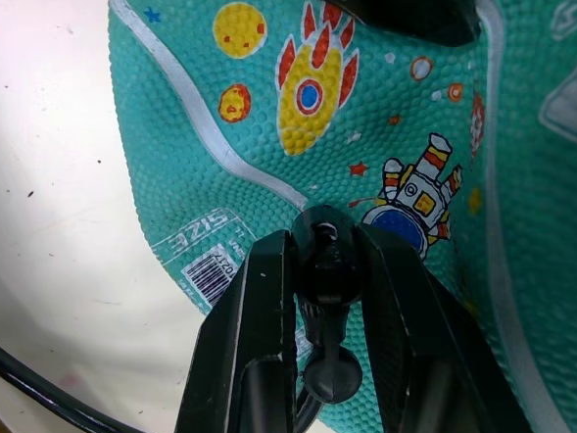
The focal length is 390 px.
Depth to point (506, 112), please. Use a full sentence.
The image puts point (506, 112) at a depth of 7.3 cm.

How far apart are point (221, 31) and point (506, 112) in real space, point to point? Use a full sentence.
The segment joining point (221, 31) and point (506, 112) has a length of 6.7 cm.

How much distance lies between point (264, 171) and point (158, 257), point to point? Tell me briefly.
Straight-line distance, point (264, 171) to point (158, 257): 4.7 cm.

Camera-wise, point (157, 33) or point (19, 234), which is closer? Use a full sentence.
Looking at point (157, 33) and point (19, 234), what sits nearer the lens is point (157, 33).

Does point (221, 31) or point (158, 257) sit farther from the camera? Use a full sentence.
Looking at point (221, 31) and point (158, 257), the one further back is point (158, 257).

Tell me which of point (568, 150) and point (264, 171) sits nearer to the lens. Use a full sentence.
Of point (568, 150) and point (264, 171), the camera is closer to point (568, 150).

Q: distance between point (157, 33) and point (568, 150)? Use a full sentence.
A string stretched from point (157, 33) to point (568, 150) would measure 9.2 cm.

